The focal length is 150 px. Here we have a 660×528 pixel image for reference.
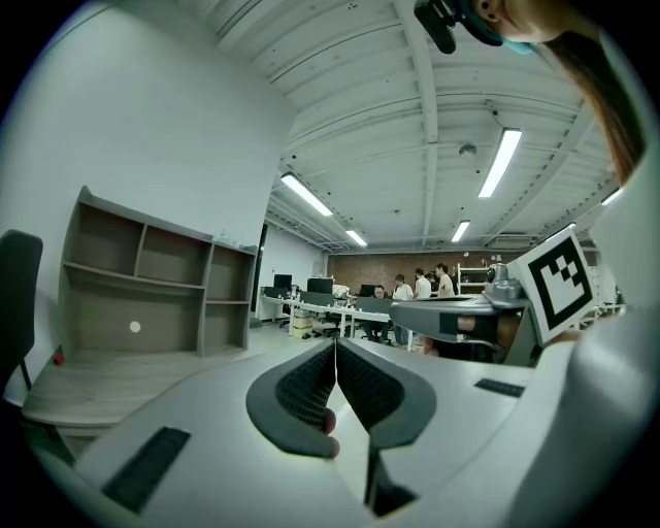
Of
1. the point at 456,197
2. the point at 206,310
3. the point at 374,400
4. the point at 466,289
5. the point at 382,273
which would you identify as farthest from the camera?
the point at 382,273

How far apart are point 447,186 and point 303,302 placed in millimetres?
3397

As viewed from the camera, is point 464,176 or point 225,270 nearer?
point 225,270

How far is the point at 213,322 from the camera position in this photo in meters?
0.715

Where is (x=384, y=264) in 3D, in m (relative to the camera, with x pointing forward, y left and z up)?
(5.078, -1.780, -0.058)

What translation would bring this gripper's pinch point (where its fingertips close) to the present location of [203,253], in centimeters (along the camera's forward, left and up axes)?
(56.7, 67.0, 10.3)

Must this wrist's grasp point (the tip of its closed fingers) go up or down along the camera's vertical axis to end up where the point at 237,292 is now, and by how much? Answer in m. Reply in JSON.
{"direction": "down", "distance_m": 0.127}

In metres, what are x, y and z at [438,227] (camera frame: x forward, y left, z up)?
(3.638, -2.879, 0.950)

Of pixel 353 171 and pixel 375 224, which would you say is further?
pixel 375 224

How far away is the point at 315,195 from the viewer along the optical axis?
224.8 cm

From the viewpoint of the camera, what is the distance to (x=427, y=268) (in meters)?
4.522

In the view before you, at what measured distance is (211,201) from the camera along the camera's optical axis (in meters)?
0.701

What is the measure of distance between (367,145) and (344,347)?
7.353ft

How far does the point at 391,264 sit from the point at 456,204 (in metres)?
2.792

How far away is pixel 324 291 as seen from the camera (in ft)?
9.748

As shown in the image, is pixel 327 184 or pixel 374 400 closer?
pixel 374 400

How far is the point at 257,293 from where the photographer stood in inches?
145.14

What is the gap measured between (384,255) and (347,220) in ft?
6.723

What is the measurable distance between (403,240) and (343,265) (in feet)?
7.275

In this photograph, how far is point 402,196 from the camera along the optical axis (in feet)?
8.654

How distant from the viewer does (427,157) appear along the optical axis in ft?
5.029

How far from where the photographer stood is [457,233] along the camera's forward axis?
2947mm

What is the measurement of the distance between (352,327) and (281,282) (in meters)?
1.921

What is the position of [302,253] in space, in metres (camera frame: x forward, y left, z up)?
(5.104, 0.945, 0.320)

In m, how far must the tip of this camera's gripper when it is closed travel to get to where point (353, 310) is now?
2.591

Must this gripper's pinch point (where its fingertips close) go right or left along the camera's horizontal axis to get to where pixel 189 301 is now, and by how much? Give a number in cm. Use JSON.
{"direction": "left", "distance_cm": 71.5}

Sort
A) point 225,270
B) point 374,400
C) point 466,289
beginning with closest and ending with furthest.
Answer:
point 374,400 → point 225,270 → point 466,289
